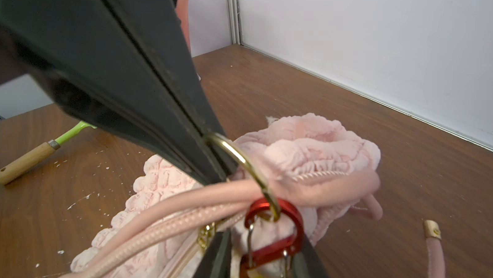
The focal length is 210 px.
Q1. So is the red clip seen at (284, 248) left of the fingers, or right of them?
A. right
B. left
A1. A

